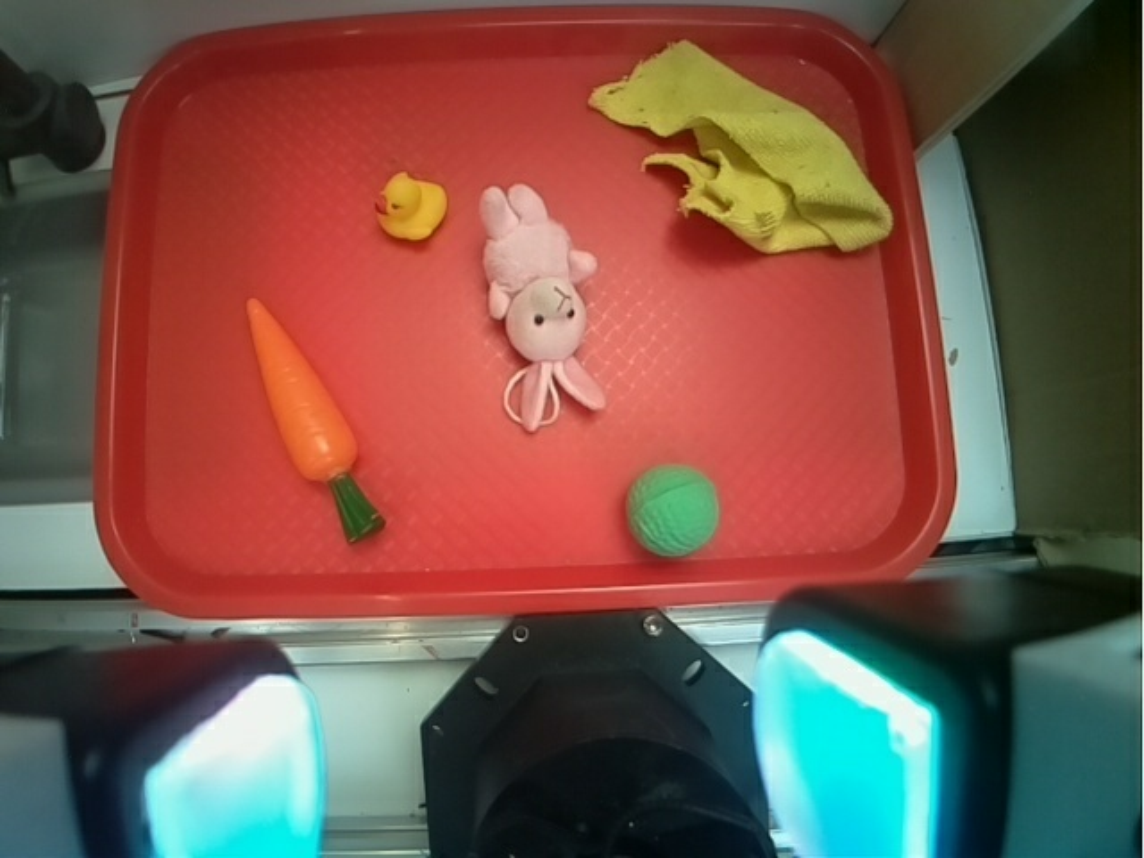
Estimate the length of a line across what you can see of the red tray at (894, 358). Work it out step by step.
Physical size ~ 40.1 cm
Edges: (101, 326), (933, 294)
Apparent size = sqrt((933 - 101)**2 + (326 - 294)**2) = 833 px
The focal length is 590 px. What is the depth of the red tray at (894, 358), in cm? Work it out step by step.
Depth = focal length * physical size / apparent size = 590 * 40.1 / 833 = 28.4 cm
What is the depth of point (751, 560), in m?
0.274
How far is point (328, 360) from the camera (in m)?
0.281
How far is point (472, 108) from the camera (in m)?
0.291
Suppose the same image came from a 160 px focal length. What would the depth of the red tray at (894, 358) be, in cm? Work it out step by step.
Depth = focal length * physical size / apparent size = 160 * 40.1 / 833 = 7.7 cm
